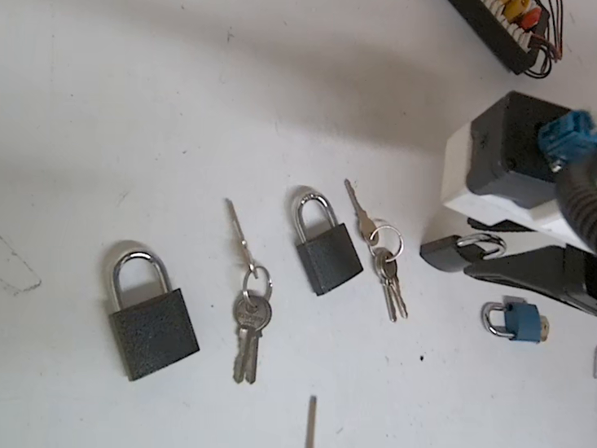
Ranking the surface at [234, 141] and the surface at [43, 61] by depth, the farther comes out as the surface at [234, 141].
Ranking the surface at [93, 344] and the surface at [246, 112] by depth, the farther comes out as the surface at [246, 112].
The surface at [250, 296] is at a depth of twenty-seven centimetres.
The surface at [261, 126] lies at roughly thirty centimetres from the camera.
